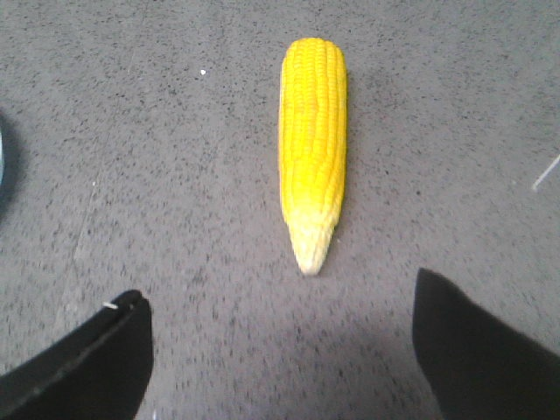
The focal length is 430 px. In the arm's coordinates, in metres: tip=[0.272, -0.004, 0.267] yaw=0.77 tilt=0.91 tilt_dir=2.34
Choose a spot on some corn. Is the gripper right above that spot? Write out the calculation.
Corn: at (311, 122)
Going straight down, the gripper lands at: (287, 398)
Gap right in the image ≈ 0.019 m
Gap up in the image ≈ 0.161 m
Image right, in the arm's axes = (cos(yaw), sin(yaw)) = (cos(0.77), sin(0.77)) = (0.718, 0.696)
Image up, in the arm's axes = (-sin(yaw), cos(yaw)) = (-0.696, 0.718)
Move = gap right × image right + gap up × image up = 0.019 × (0.718, 0.696) + 0.161 × (-0.696, 0.718) = (-0.098, 0.129) m
Goal = tip + move = (0.272, -0.004) + (-0.098, 0.129) = (0.174, 0.125) m
Length of the move = √((-0.098)² + 0.129²) = 0.162 m
Lined up (within 0.02 m)? 0.162 ≥ 0.02, so no
